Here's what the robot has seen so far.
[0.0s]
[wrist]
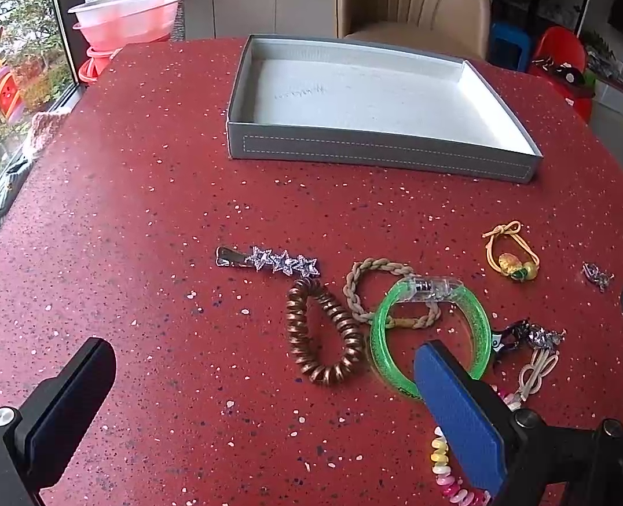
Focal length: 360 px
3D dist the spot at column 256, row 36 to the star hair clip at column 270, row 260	31.3 cm
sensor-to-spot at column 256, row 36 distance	37.2 cm
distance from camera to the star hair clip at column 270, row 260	21.3 cm
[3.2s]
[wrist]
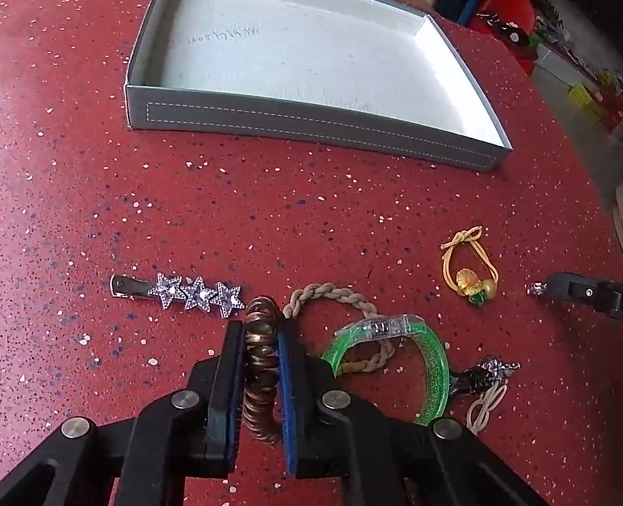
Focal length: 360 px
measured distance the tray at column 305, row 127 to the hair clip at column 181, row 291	12.5 cm
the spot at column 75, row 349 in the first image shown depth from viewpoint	16.9 cm
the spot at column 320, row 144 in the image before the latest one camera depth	26.7 cm
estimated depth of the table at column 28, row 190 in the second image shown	14.8 cm
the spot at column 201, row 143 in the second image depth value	19.9 cm
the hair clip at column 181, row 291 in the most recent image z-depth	15.3 cm
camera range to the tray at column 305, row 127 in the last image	21.1 cm
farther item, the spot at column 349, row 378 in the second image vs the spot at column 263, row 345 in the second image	the spot at column 349, row 378 in the second image
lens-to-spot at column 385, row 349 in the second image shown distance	18.0 cm
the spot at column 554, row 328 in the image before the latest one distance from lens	21.5 cm
